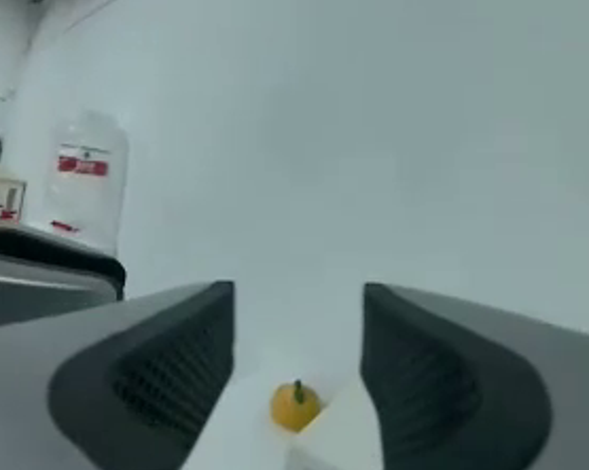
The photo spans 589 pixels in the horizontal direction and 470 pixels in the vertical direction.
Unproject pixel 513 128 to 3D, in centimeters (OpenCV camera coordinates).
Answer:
(39.3, -16.5, 48.0)

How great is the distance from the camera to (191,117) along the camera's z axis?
0.975 m

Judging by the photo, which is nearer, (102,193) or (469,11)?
(469,11)

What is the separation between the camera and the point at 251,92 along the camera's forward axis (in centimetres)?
82.5

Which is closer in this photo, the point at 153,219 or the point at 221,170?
the point at 221,170

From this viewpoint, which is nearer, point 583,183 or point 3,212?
point 583,183

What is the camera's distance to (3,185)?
7.373 ft

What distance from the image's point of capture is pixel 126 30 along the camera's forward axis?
132.7cm

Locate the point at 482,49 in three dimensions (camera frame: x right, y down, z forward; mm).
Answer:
(372, -333, 489)

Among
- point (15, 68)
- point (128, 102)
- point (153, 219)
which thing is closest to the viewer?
point (153, 219)

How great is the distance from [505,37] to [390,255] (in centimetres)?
48.2

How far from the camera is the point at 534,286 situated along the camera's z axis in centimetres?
48.4

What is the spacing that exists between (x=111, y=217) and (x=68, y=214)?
165mm

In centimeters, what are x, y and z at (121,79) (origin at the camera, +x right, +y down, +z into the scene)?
(-85.5, -70.3, 130.3)

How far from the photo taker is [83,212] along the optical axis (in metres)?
1.123

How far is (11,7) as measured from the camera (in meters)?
2.943

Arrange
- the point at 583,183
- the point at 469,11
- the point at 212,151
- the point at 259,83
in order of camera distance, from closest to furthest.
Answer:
1. the point at 583,183
2. the point at 469,11
3. the point at 259,83
4. the point at 212,151

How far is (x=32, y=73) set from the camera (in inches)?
100.56

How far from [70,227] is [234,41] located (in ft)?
3.029

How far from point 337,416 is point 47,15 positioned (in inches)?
181.06

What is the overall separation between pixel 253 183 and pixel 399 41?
0.501m

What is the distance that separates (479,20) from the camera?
479mm

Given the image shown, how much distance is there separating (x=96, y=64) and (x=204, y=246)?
1.468 metres
